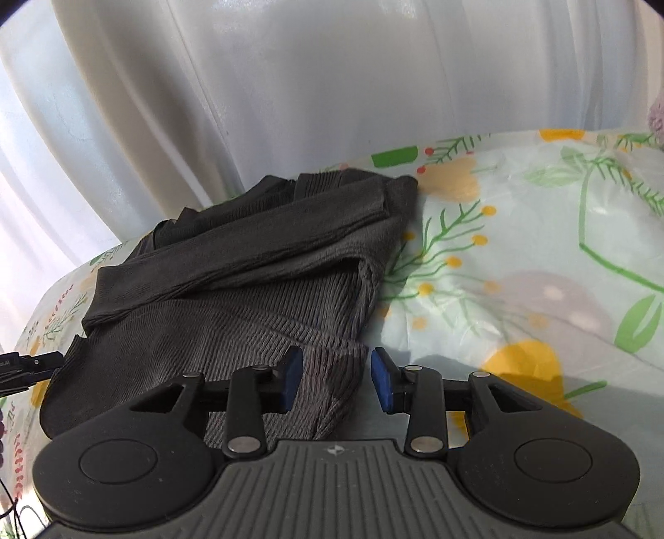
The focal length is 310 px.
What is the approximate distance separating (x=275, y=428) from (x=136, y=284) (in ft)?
0.961

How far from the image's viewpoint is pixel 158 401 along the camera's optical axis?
7.2cm

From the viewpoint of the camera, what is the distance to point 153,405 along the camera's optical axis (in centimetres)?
7.0

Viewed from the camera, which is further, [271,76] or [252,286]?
[271,76]

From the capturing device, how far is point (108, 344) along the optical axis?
279mm

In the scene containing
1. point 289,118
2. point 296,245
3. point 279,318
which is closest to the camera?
point 279,318

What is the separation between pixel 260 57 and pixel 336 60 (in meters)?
0.099

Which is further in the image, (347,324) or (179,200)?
(179,200)

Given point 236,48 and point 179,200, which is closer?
point 236,48

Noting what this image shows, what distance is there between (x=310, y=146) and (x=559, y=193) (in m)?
0.330

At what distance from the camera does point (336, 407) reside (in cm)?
14.5

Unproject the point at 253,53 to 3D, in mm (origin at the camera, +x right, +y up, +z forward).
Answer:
(-107, 296, 309)

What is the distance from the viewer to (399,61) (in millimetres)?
312

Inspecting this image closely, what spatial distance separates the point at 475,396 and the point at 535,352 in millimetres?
89

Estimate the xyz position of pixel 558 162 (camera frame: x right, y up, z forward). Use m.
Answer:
(0.213, 0.115, 0.224)

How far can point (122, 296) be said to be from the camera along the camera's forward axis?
0.321m

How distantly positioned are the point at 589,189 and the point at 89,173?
718 mm

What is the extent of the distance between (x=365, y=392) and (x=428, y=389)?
8.9 cm

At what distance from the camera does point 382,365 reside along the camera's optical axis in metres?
0.112

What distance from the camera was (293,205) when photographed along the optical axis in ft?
1.015

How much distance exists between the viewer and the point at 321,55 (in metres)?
0.314

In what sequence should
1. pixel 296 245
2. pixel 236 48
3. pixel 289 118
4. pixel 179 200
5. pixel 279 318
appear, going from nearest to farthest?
pixel 279 318
pixel 296 245
pixel 236 48
pixel 289 118
pixel 179 200

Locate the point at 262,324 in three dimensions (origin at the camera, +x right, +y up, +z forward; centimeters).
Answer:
(-5.4, -3.1, 22.4)
